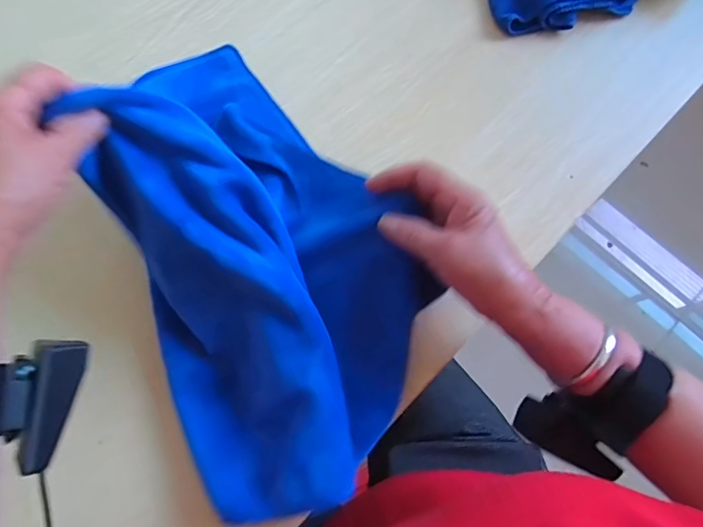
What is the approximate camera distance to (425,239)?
1.003 feet

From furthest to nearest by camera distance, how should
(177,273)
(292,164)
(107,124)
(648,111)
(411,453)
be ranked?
(411,453), (648,111), (292,164), (177,273), (107,124)

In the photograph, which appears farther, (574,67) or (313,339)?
(574,67)

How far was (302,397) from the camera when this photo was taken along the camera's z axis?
0.323m

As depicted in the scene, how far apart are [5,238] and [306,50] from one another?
1.046ft

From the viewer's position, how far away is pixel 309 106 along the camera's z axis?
442 millimetres

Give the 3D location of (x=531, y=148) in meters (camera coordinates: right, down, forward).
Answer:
(0.166, -0.107, 0.432)

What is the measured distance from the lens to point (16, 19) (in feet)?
1.858

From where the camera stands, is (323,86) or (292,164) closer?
(292,164)

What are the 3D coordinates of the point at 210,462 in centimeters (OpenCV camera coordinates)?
(-9.7, 13.6, 33.1)

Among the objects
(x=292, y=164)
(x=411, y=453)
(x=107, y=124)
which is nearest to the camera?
(x=107, y=124)

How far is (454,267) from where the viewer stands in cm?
30.2

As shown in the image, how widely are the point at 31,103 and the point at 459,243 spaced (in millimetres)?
266

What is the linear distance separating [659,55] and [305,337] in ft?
1.485

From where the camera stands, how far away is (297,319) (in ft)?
1.055

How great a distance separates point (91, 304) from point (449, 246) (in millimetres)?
311

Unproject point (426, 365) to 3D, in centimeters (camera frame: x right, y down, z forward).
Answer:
(5.8, 7.9, 37.3)

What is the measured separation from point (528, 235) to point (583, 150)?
0.100m

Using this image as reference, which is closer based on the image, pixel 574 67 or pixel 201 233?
pixel 201 233

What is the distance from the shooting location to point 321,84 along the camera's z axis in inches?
17.61

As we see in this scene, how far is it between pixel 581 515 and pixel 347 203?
23.6 cm

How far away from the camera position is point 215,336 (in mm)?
341

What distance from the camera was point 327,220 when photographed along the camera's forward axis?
35.5 cm
